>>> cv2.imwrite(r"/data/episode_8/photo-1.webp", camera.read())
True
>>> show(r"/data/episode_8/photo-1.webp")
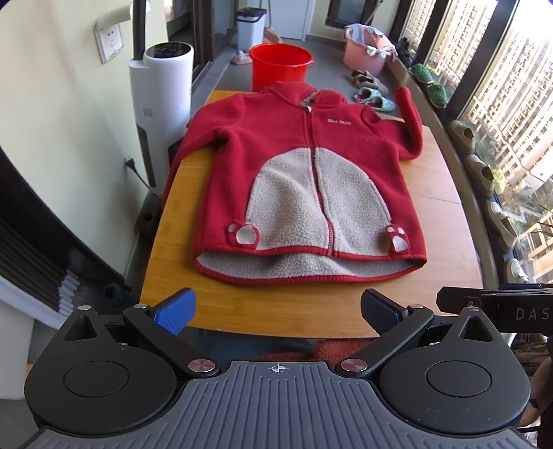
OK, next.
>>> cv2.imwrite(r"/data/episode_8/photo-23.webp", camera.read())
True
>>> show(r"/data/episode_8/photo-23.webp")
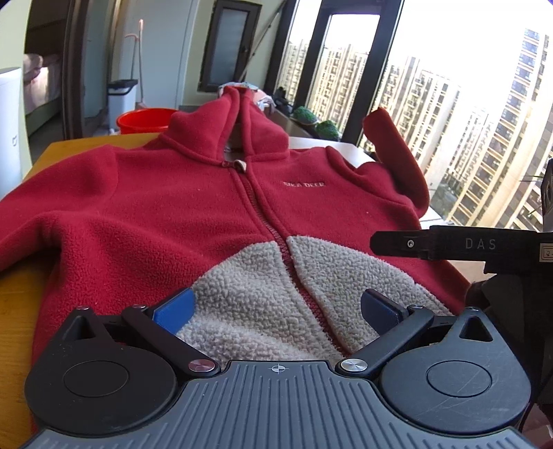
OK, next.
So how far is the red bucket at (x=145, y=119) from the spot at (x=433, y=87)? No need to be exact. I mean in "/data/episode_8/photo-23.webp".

~135 centimeters.

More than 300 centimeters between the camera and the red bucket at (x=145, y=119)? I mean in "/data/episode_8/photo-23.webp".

No.

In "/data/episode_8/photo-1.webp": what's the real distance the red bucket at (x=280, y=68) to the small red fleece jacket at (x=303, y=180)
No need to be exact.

~98 centimeters.

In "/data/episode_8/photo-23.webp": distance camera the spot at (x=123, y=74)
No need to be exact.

~157 centimeters.

